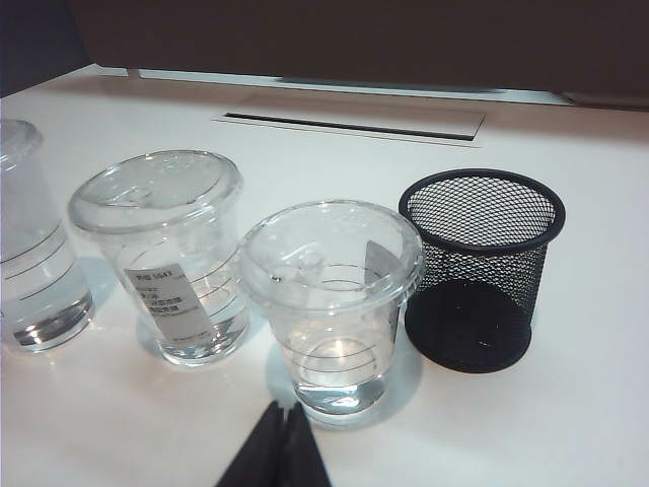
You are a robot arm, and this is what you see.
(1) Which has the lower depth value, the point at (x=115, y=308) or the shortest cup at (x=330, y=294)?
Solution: the shortest cup at (x=330, y=294)
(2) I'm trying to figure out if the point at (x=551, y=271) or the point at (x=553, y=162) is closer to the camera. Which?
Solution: the point at (x=551, y=271)
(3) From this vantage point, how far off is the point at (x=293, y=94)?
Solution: about 75.7 centimetres
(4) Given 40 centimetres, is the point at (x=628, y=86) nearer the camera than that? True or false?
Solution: false
